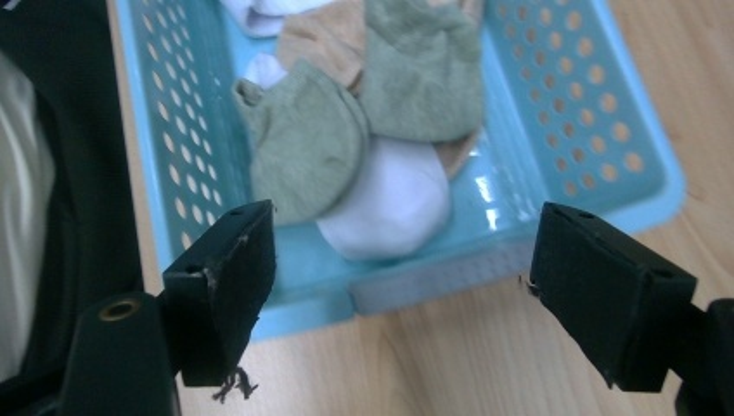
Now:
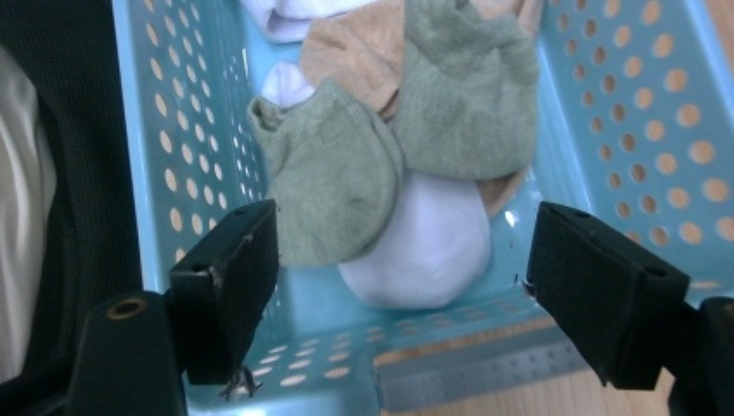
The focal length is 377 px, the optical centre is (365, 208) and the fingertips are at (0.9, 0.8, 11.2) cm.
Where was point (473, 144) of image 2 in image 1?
[428, 111]
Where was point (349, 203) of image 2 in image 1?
[324, 163]
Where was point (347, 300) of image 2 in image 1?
[326, 254]
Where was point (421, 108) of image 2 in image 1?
[381, 81]
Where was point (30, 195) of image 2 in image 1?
[32, 181]
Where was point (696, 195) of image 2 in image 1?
[608, 139]
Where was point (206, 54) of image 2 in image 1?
[193, 47]
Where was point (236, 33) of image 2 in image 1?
[218, 32]
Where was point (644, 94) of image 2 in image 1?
[565, 64]
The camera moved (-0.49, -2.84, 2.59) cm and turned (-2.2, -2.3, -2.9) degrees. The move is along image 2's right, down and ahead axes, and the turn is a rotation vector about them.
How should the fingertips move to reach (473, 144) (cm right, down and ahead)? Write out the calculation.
Same point in image 1: (428, 111)
Lens distortion: small
Without the rotation = (428, 111) rotated by (2.2, 2.3, 2.9) degrees = (450, 98)
Parallax in y = 98 − 144 = -46 px
Pixels from centre = 98 − 208 = -110 px
Depth = (focal length × move down − pixels from centre × move ahead) ÷ parallax = (377 × (-2.84) − (-110) × 2.59) ÷ (-46) = (-1070.68 − (-284.9)) ÷ (-46) = -785.78 ÷ (-46) = 17.1 cm
Right of the camera = (x − centre x) × depth ÷ focal length = (473 − 365) × 17.1 ÷ 377 = 4.9 cm
Down from the camera = (y − centre y) × depth ÷ focal length = (144 − 208) × 17.1 ÷ 377 = -2.9 cm
Offset = (right, down, depth) − fingertips = (4.9, -2.9, 17.1) − (0.9, 0.8, 11.2) = (4.0, -3.7, 5.9) cm
Would the fingertips close on that exact spot? no
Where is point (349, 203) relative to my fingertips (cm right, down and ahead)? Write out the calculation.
Same point in image 1: (324, 163)
Lens distortion: small
Without the rotation = (324, 163) rotated by (2.2, 2.3, 2.9) degrees = (342, 147)
Parallax in y = 147 − 203 = -56 px
Pixels from centre = 147 − 208 = -61 px
Depth = (focal length × move down − pixels from centre × move ahead) ÷ parallax = (377 × (-2.84) − (-61) × 2.59) ÷ (-56) = (-1070.68 − (-157.99)) ÷ (-56) = -912.69 ÷ (-56) = 16.3 cm
Right of the camera = (x − centre x) × depth ÷ focal length = (349 − 365) × 16.3 ÷ 377 = -0.7 cm
Down from the camera = (y − centre y) × depth ÷ focal length = (203 − 208) × 16.3 ÷ 377 = -0.2 cm
Offset = (right, down, depth) − fingertips = (-0.7, -0.2, 16.3) − (0.9, 0.8, 11.2) = (-1.6, -1.0, 5.1) cm
Would the fingertips close on that exact spot? no
